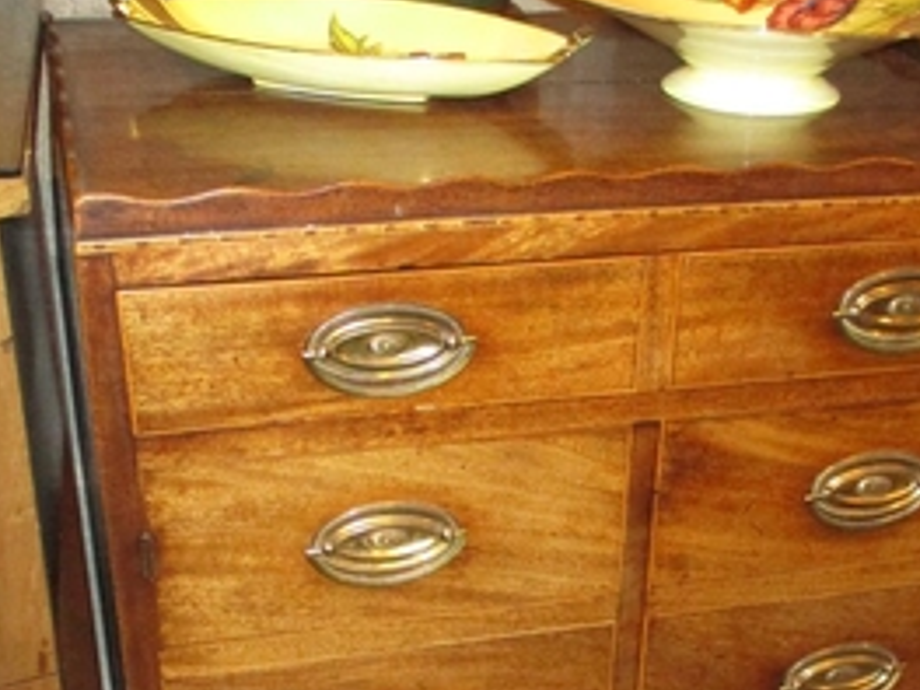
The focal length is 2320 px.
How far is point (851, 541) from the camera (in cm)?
153.7
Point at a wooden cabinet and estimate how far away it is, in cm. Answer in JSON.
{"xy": [564, 590], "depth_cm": 149.4}
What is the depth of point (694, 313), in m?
1.415
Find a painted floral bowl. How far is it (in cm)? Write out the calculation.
Pixel: (348, 43)
Edge pixels: (113, 8), (578, 47)
Size in the image = √((578 − 113)² + (47 − 8)²) = 467 px
Physical size ≈ 30.6 cm
Distance from the camera = focal length × physical size ÷ size in the image = 2320 × 30.6 ÷ 467 = 152.0 cm
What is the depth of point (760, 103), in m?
1.505
